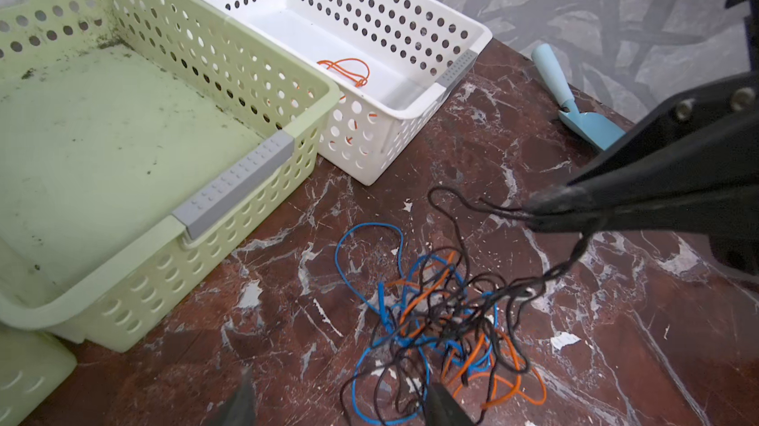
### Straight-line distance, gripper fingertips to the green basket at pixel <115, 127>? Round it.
29 cm.

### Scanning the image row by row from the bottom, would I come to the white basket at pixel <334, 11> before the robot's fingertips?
No.

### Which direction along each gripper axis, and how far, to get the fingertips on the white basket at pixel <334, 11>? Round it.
Left: 1 cm, up: 15 cm, forward: 42 cm.

